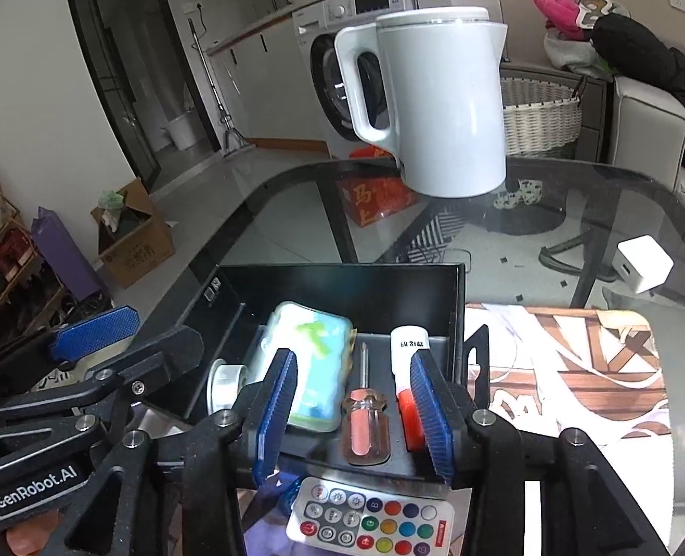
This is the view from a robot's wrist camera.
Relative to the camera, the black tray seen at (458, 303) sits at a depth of 15.0 cm.
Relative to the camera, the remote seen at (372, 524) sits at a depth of 12.7 cm.
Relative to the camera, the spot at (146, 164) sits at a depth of 212.9 cm.
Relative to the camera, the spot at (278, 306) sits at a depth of 22.4 cm.
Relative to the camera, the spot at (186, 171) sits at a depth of 211.7 cm.
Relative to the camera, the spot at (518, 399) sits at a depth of 17.0 cm.
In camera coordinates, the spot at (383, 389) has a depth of 19.9 cm.
